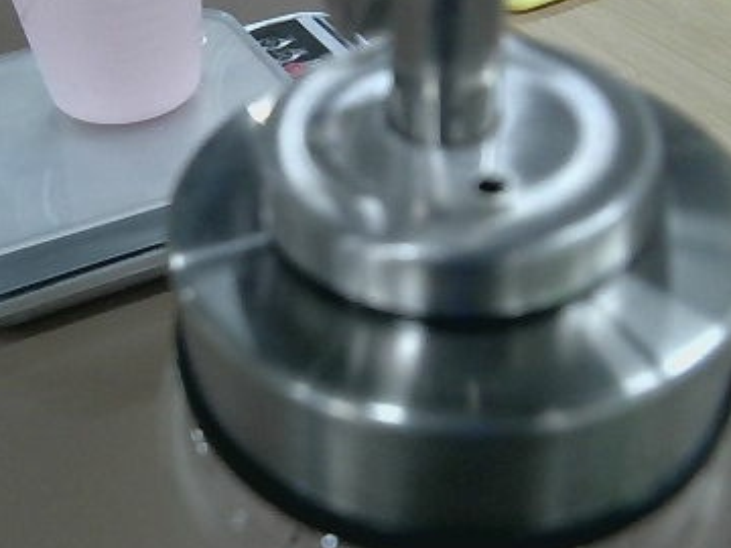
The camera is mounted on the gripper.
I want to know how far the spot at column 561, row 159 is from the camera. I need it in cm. 15.1
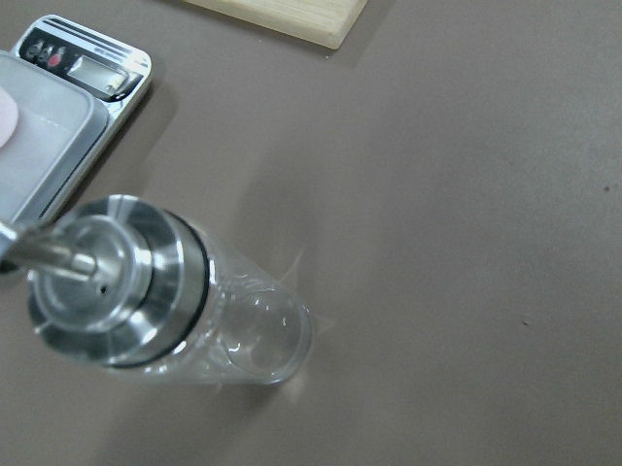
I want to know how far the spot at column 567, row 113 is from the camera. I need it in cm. 28.6
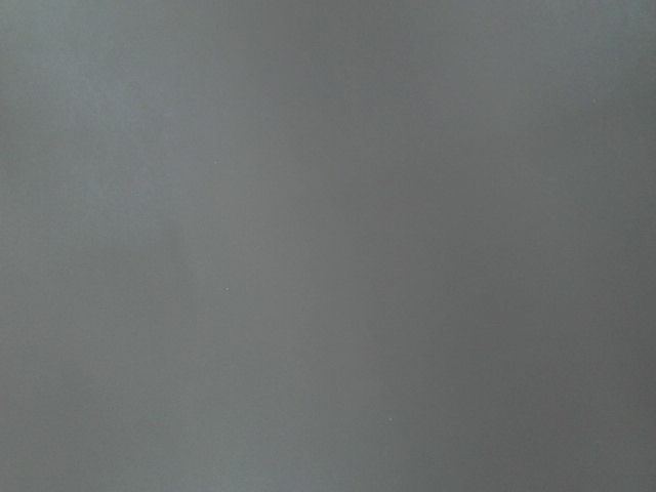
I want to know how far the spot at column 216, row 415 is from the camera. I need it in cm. 40.0
